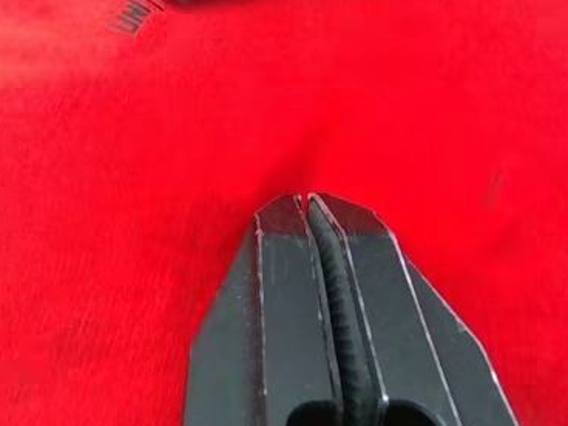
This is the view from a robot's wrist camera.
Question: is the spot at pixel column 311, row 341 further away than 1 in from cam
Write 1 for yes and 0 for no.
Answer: 1

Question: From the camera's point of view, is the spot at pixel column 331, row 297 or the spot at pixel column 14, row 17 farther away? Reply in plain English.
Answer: I think the spot at pixel column 14, row 17.

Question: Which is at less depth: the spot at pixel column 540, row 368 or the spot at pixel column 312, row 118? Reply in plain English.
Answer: The spot at pixel column 540, row 368, it seems.

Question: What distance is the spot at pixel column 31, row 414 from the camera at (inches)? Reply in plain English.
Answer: The depth is 3.1 in.

